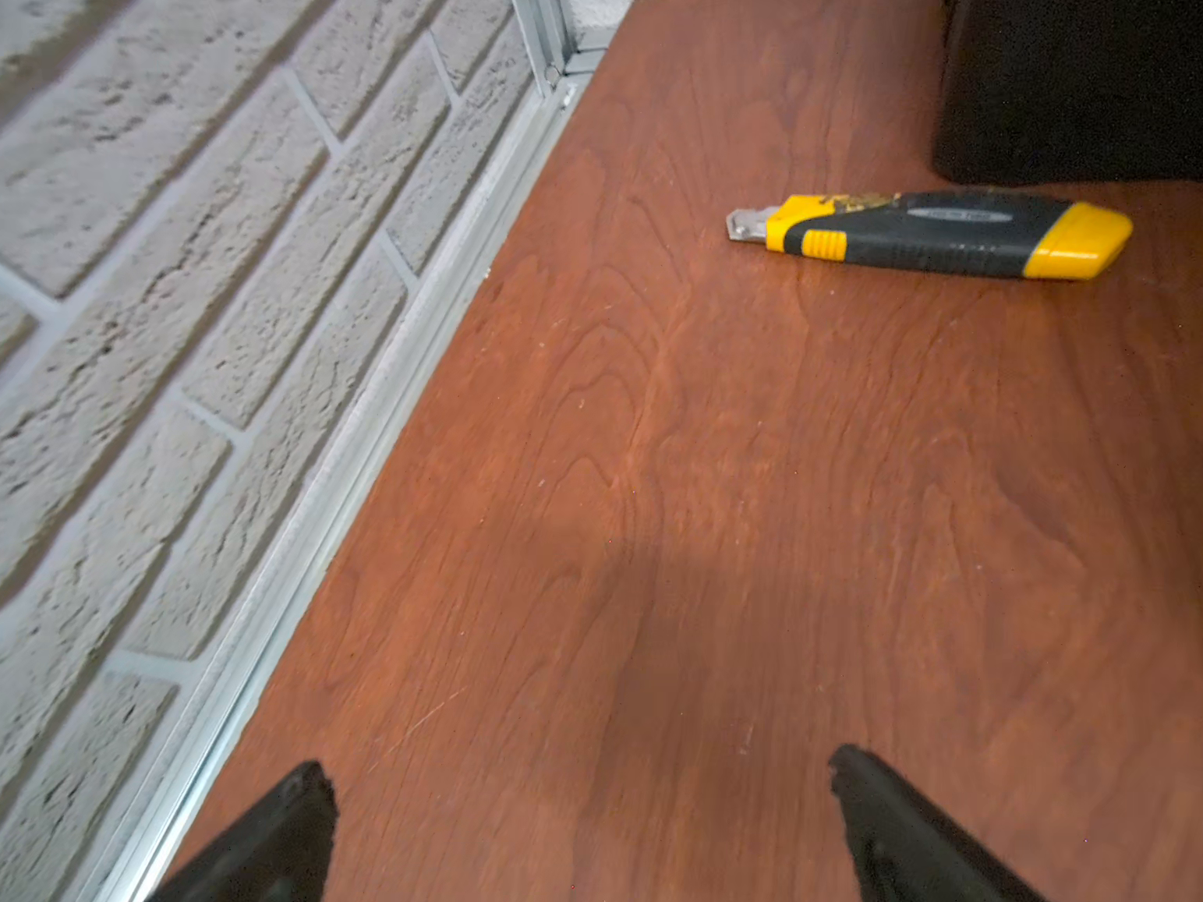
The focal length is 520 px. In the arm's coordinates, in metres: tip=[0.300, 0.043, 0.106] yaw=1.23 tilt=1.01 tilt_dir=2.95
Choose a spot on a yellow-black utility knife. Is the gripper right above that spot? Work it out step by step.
Yellow-black utility knife: at (932, 233)
Spot straight below the gripper: (661, 784)
Gap right in the image: about 0.132 m
Gap up in the image: about 0.190 m
Image right, in the arm's axes = (cos(yaw), sin(yaw)) = (cos(1.23), sin(1.23)) = (0.334, 0.942)
Image up, in the arm's axes = (-sin(yaw), cos(yaw)) = (-0.942, 0.334)
Move = gap right * image right + gap up * image up = 0.132 * (0.334, 0.942) + 0.190 * (-0.942, 0.334) = (-0.135, 0.188) m
Goal = tip + move = (0.300, 0.043) + (-0.135, 0.188) = (0.165, 0.231) m
Distance to move = sqrt((-0.135)^2 + 0.188^2) = 0.231 m
Lined up (within 0.02 m)? 0.231 >= 0.02, so no
